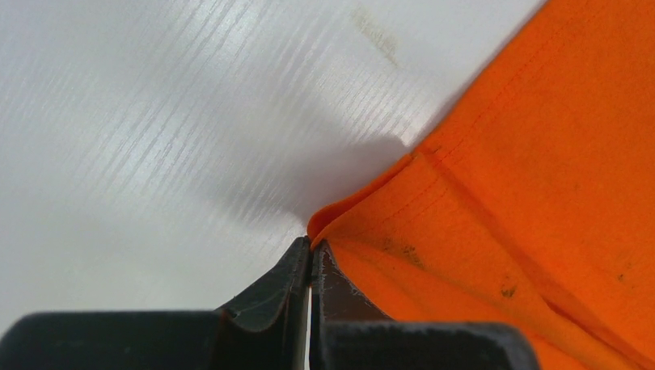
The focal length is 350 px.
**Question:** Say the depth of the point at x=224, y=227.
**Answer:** approx. 165 millimeters

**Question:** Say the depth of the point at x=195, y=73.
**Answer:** approx. 142 millimeters

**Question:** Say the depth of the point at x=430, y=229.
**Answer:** approx. 161 millimeters

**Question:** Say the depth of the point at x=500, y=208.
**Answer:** approx. 165 millimeters

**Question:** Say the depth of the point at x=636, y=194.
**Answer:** approx. 173 millimeters

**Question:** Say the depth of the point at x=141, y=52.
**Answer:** approx. 137 millimeters

